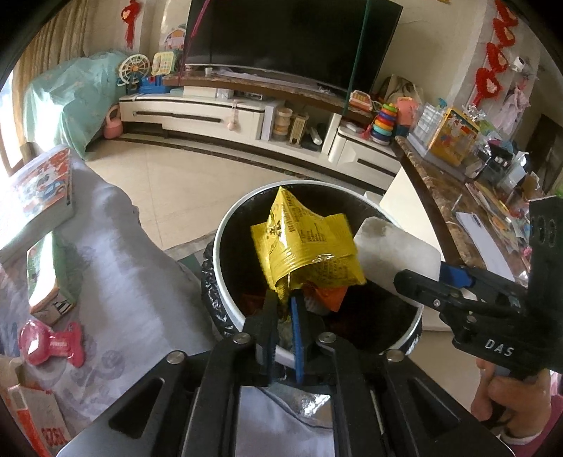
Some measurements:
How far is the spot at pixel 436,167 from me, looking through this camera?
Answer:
72.0 cm.
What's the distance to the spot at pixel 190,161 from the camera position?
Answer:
It's 107.0 cm away.
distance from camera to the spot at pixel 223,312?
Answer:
I'd say 15.9 cm.
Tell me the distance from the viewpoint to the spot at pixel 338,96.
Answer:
Depth: 99.1 cm.
